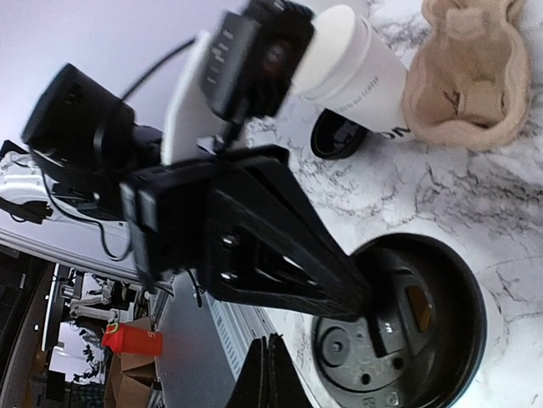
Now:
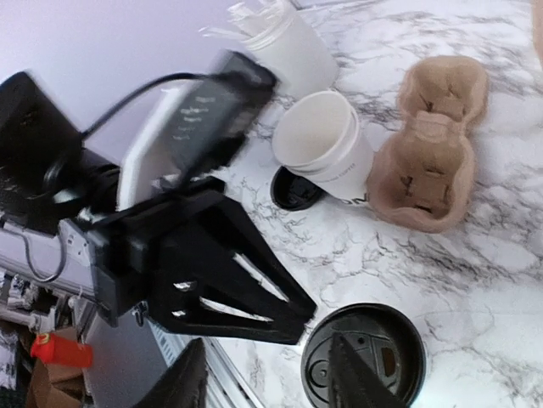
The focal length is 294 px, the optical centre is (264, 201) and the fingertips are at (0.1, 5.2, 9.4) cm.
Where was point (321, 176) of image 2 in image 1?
[341, 99]
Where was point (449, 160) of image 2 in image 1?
[497, 60]
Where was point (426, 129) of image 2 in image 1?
[458, 26]
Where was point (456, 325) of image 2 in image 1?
[538, 276]
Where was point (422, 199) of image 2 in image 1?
[476, 115]
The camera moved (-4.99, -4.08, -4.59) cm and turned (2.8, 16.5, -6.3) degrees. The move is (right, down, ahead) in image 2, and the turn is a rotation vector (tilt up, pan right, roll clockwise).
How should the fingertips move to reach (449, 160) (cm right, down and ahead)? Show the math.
Match in image 1: (497, 60)
Lens distortion: too large to triangulate
Depth by eye ~ 25.6 cm
Right of the camera ~ 18.8 cm
Down from the camera ~ -4.2 cm
Offset = (right, down, depth) - fingertips = (18.8, -4.2, 25.6) - (0.1, 5.2, 9.4) = (18.7, -9.4, 16.2) cm
Would the fingertips close on that exact spot? no
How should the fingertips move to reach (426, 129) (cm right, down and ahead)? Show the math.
Match in image 1: (458, 26)
Lens distortion: too large to triangulate
Depth by eye ~ 25.6 cm
Right of the camera ~ 16.1 cm
Down from the camera ~ -7.2 cm
Offset = (right, down, depth) - fingertips = (16.1, -7.2, 25.6) - (0.1, 5.2, 9.4) = (16.0, -12.4, 16.2) cm
Would the fingertips close on that exact spot? no
